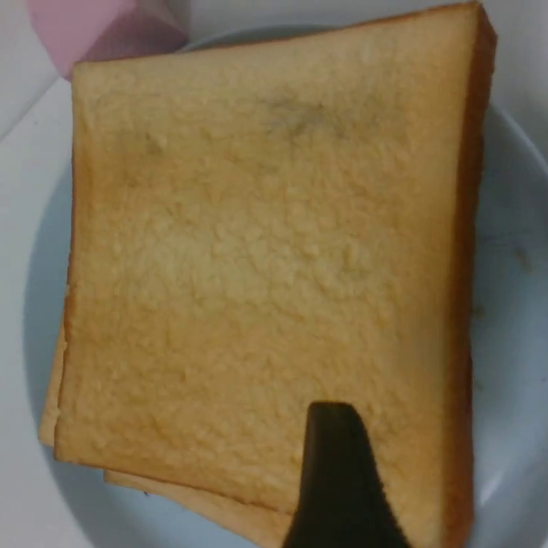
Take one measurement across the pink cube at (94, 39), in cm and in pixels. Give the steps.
True size ≈ 5.2 cm
Endpoints: (39, 39), (187, 39)
Apparent size = 187 - 39 = 148 px
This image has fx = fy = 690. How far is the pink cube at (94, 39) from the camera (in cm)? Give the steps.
Distance from the camera = focal length * true size / apparent size = 690 * 5.2 / 148 = 24.2 cm
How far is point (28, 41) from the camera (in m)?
0.285
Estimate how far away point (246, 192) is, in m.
0.195
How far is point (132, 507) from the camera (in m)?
0.245
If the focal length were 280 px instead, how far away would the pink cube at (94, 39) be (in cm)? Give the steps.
Distance from the camera = focal length * true size / apparent size = 280 * 5.2 / 148 = 9.8 cm
